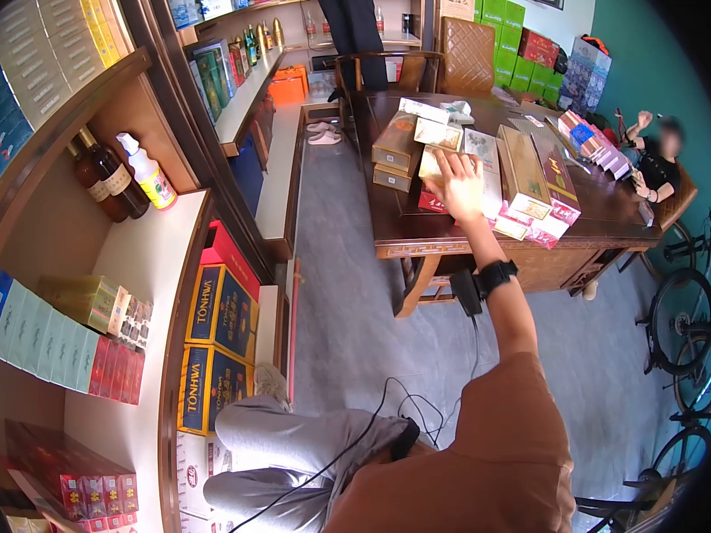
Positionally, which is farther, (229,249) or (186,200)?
(229,249)

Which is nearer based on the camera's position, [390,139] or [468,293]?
[468,293]

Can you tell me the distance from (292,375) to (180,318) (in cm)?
70.3

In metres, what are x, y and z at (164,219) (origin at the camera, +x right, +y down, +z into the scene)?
(-0.468, -0.120, 0.549)

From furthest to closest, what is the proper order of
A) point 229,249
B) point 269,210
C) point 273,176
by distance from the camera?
1. point 273,176
2. point 269,210
3. point 229,249

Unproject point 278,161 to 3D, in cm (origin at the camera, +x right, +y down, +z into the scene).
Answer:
(-43.0, -60.2, 143.4)

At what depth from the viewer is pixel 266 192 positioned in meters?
1.31

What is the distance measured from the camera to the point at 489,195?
505 millimetres

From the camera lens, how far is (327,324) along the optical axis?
1177 mm

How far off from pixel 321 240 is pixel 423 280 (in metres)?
0.67

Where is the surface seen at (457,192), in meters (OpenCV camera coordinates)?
(0.152, -0.108, 0.370)

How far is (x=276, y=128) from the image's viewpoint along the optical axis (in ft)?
5.29

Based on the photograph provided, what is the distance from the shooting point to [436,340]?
1138 mm

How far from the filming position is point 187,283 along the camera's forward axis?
48.9 centimetres

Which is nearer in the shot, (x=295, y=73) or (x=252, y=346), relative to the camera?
(x=252, y=346)

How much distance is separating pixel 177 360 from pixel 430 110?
2.202ft

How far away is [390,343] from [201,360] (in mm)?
788

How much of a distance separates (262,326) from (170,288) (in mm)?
532

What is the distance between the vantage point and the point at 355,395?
1018 mm

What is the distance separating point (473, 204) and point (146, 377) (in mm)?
633

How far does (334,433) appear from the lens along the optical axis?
43.5cm

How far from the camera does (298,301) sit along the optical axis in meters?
1.22

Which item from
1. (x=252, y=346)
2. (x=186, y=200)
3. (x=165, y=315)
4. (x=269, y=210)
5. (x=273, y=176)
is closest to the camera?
(x=165, y=315)
